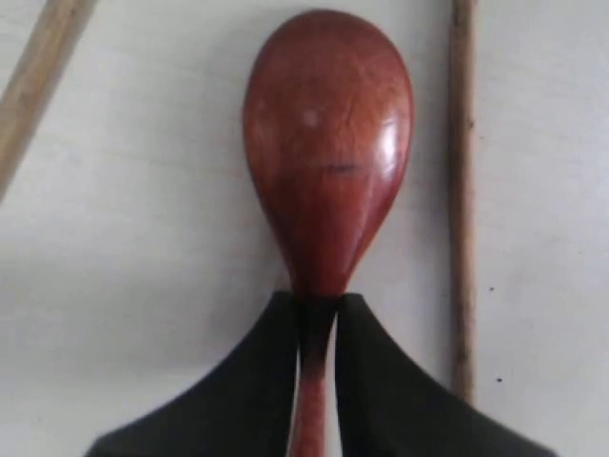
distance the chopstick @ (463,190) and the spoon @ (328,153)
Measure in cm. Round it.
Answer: Around 5cm.
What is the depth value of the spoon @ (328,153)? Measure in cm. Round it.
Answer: About 10cm from the camera.
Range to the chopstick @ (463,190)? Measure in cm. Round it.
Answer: The camera is 13cm from the chopstick @ (463,190).
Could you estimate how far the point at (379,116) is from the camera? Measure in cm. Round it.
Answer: It's about 10cm away.
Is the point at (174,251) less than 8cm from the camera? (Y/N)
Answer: N
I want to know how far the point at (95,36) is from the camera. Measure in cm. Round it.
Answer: Approximately 9cm.
